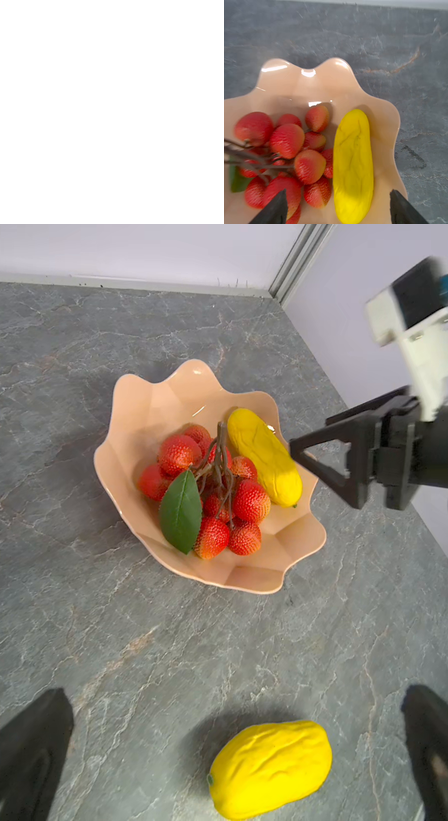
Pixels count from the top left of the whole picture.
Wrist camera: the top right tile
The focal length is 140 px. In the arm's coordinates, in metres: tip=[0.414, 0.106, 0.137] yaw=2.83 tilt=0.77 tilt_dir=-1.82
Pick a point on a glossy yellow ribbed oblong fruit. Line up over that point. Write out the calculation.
Glossy yellow ribbed oblong fruit: pixel (352, 167)
Spot straight below the gripper: (339, 187)
Gap right in the picture ≈ 0.014 m
Gap up in the picture ≈ 0.019 m
Picture right, in the arm's axes = (cos(yaw), sin(yaw)) = (cos(2.83), sin(2.83)) = (-0.952, 0.307)
Picture up, in the arm's axes = (-sin(yaw), cos(yaw)) = (-0.307, -0.952)
Move = gap right × picture right + gap up × picture up = 0.014 × (-0.952, 0.307) + 0.019 × (-0.307, -0.952) = (-0.019, -0.014) m
Target = tip + move = (0.414, 0.106) + (-0.019, -0.014) = (0.395, 0.092) m
Distance to move = √((-0.019)² + (-0.014)²) = 0.024 m
Lined up already (within 0.02 m)? 0.024 ≥ 0.02, so no
